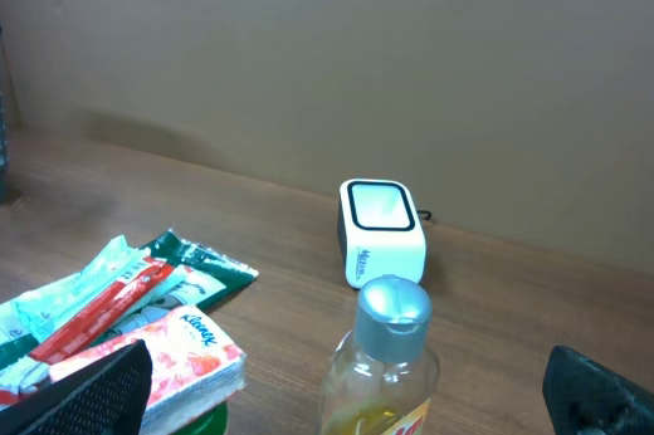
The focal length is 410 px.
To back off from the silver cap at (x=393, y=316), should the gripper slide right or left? left
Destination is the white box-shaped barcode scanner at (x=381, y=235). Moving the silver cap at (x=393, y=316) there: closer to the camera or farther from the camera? farther
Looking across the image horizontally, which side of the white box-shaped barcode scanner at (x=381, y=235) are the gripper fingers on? left
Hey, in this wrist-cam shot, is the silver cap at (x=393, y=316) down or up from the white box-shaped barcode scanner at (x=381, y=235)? down
